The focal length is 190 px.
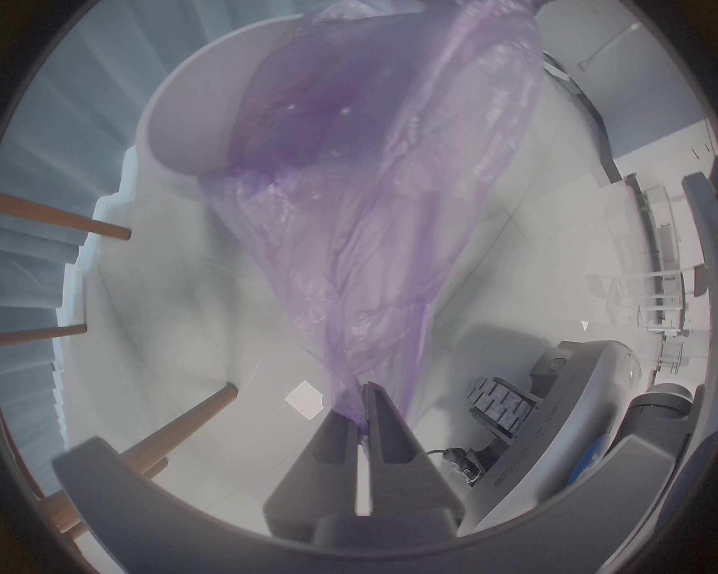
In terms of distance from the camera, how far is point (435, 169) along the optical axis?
11.54 inches

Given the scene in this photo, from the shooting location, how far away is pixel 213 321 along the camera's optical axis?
279mm

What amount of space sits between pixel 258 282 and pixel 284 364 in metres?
0.139

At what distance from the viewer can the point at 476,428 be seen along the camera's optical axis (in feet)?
1.085

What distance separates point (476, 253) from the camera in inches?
13.49

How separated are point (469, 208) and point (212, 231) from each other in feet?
1.578

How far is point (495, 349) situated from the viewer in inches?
13.48

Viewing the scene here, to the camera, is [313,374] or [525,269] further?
[525,269]

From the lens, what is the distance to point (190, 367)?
0.882ft

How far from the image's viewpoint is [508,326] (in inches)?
13.77

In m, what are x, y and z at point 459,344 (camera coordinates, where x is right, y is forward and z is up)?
(0.187, 0.330, -0.107)

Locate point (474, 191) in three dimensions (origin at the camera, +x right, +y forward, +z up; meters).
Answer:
(0.231, 0.331, 0.192)

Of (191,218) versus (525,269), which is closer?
(191,218)

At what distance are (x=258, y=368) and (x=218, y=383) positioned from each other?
8.9cm

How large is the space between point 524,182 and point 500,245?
22.7 centimetres

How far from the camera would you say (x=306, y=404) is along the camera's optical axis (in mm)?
292

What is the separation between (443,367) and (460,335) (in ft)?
0.220

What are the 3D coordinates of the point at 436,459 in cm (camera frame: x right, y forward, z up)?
(16.9, 31.6, -37.6)

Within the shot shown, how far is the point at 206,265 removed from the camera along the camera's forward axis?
28.1cm

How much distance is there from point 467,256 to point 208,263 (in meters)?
0.472
